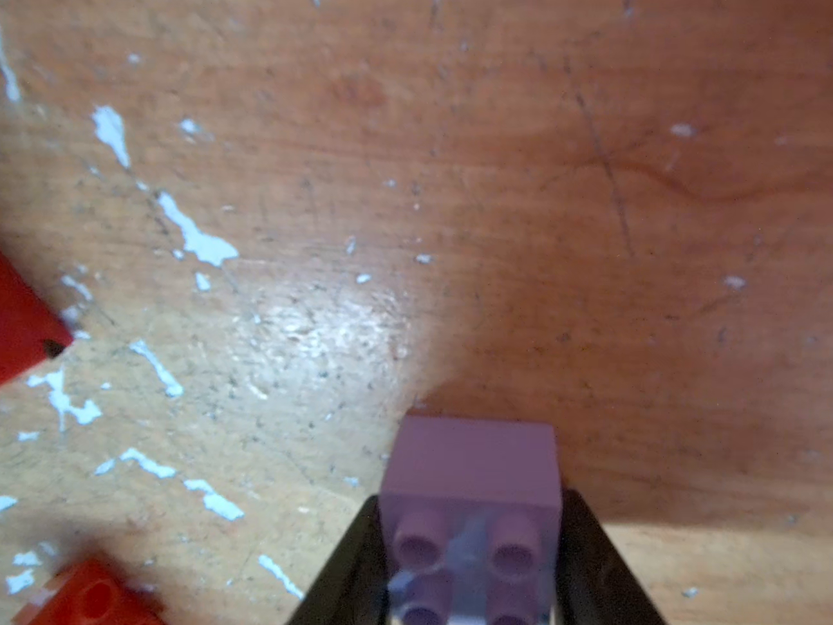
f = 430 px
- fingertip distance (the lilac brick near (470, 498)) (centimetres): 2.3
